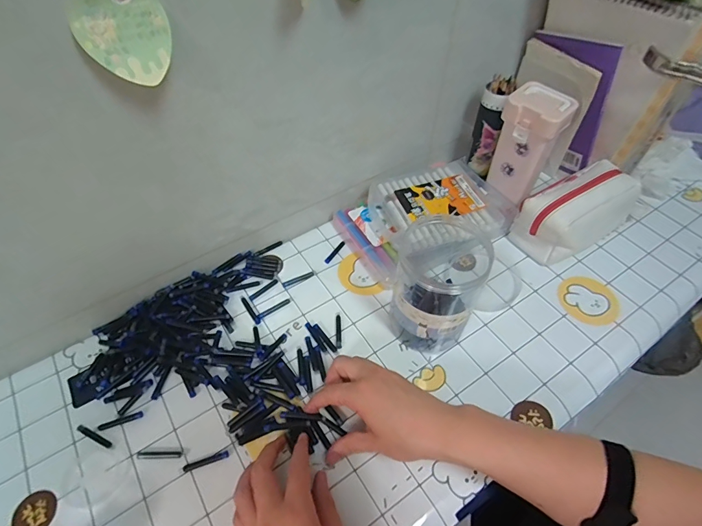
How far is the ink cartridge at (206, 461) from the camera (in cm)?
42.2
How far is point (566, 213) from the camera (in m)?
0.56
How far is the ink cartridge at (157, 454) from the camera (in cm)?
42.1
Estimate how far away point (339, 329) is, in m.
0.52
